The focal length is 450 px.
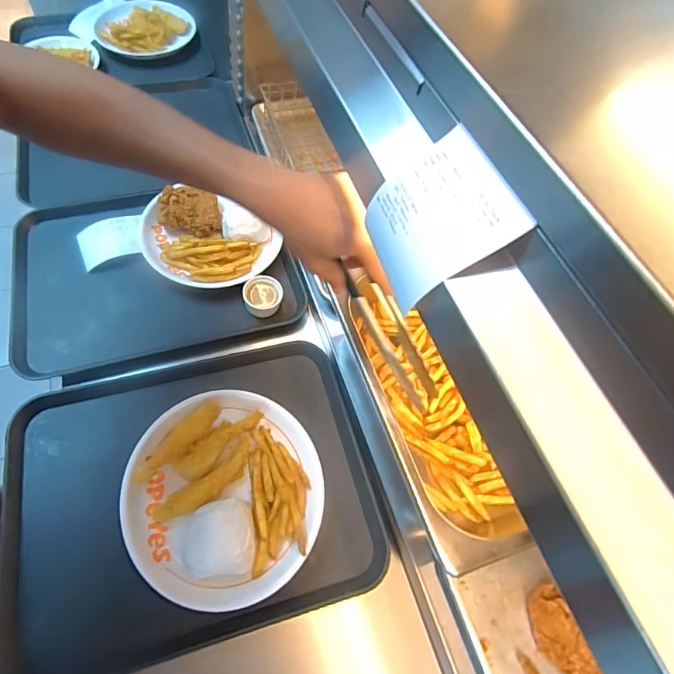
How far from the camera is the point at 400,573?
2.263 feet

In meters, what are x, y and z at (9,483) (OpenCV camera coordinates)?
(-0.385, 0.170, 0.503)

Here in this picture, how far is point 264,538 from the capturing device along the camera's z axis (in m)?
0.50

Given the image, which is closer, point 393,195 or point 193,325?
point 393,195

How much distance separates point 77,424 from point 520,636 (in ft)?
1.74

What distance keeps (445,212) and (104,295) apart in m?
0.54

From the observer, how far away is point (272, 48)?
27.62 inches

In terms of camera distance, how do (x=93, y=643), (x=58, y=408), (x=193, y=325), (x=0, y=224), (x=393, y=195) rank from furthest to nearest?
(x=0, y=224) > (x=193, y=325) > (x=58, y=408) > (x=93, y=643) > (x=393, y=195)

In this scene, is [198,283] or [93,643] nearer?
[93,643]

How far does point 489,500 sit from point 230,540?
289mm

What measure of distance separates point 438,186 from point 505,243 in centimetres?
5.4

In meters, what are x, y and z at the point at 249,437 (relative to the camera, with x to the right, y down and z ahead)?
(-0.110, 0.120, 0.554)

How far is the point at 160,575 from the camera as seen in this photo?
0.48 metres

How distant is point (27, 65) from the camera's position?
0.969ft

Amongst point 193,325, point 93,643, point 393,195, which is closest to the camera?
point 393,195

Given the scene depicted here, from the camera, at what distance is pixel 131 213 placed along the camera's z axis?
676 mm

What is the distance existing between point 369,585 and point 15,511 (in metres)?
0.40

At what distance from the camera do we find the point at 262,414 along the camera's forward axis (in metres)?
0.55

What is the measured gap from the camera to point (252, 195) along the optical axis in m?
0.34

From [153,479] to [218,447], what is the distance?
82mm

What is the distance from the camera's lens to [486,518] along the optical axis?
0.54 m

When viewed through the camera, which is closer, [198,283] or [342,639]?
[342,639]

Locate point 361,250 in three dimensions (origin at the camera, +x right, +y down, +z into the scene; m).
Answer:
(0.018, -0.073, 0.368)
